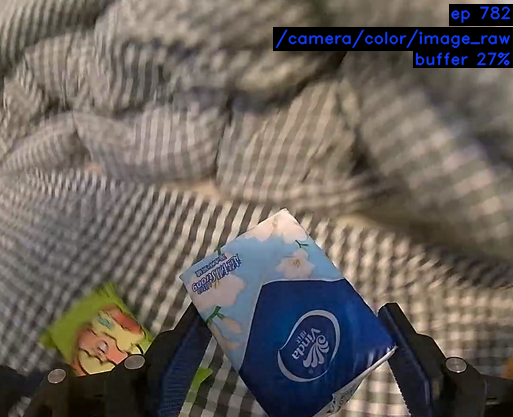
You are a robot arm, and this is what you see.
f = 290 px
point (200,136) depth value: 34.4 centimetres.
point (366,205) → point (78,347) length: 32.6 centimetres.
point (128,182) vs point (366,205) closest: Point (366,205).
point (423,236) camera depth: 28.9 centimetres.
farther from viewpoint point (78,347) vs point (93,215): Point (93,215).
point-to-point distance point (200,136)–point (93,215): 18.0 centimetres.
